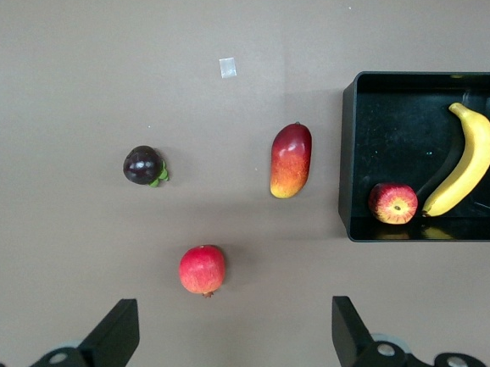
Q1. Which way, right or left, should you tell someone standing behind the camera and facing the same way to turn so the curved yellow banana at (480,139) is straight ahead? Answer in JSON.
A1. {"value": "right"}

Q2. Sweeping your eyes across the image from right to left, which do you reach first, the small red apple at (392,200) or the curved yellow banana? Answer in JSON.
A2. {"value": "the curved yellow banana"}

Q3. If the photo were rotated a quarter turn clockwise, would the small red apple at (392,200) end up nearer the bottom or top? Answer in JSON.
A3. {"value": "bottom"}

